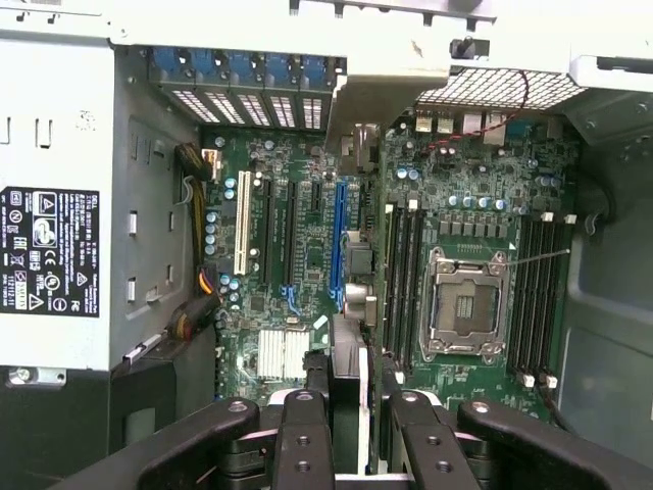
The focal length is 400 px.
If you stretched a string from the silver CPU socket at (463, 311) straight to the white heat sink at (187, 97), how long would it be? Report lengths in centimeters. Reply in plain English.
Around 27.6 centimeters, point to point.
